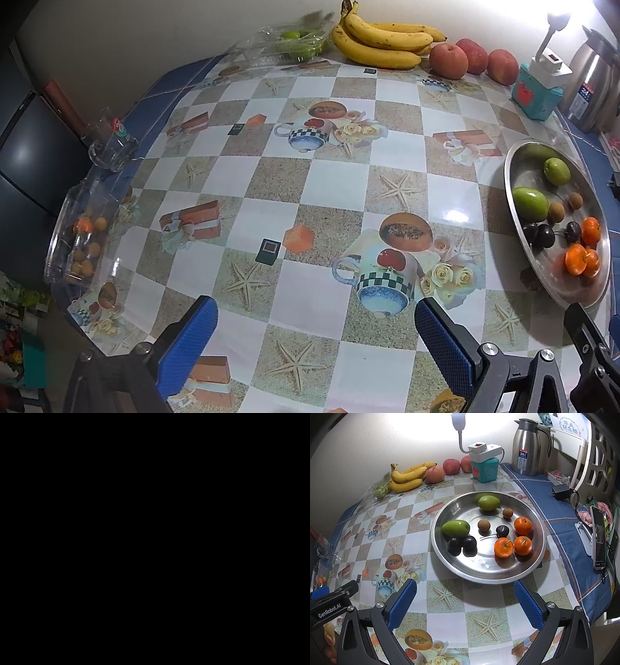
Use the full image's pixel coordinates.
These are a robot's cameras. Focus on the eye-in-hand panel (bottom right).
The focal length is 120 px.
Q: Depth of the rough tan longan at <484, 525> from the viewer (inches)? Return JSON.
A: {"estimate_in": 9.5}
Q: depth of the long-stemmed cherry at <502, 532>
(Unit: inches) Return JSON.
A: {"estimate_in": 9.0}
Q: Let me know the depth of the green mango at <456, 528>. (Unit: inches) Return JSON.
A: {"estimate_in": 9.0}
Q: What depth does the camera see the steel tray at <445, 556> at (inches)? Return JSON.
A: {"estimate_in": 8.1}
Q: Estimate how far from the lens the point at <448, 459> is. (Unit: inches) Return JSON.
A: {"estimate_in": 15.5}
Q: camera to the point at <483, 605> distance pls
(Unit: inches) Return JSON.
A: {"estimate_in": 6.9}
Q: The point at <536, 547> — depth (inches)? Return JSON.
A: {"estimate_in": 7.9}
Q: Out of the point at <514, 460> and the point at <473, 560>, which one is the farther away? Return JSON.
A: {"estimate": "point at <514, 460>"}
